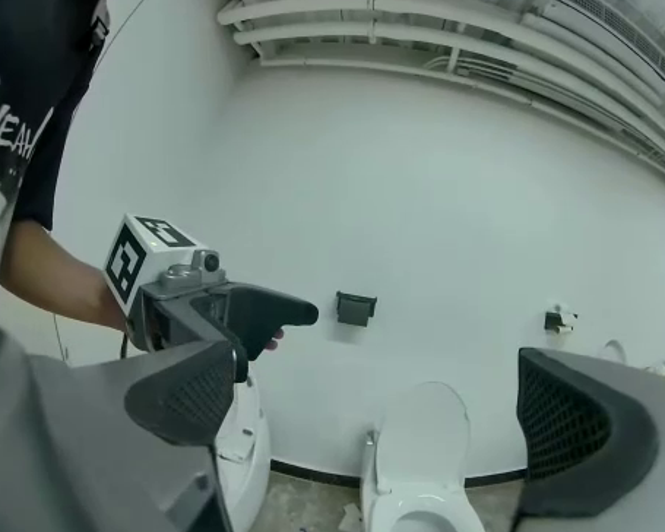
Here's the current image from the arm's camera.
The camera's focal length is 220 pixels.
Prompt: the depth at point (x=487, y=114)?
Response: Approximately 101.9cm.

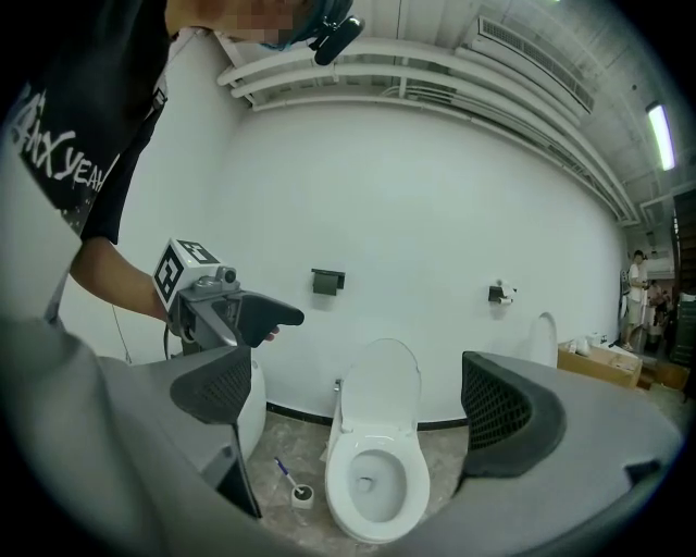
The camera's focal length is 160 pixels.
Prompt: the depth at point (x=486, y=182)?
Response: Approximately 93.7cm.

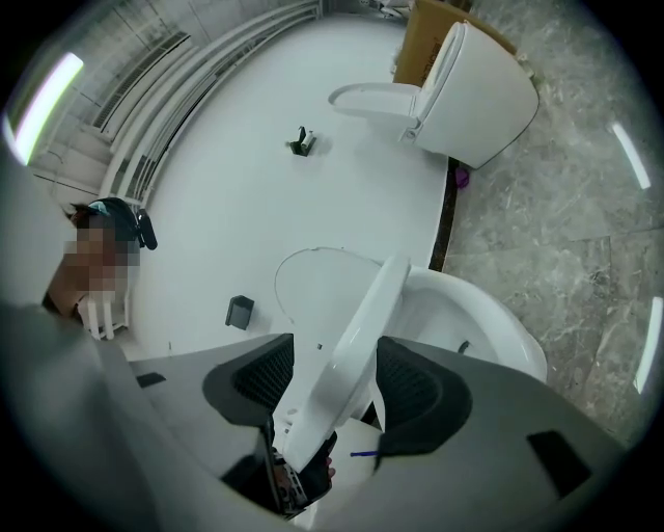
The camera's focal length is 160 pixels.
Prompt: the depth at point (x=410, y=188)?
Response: Approximately 86.7cm.

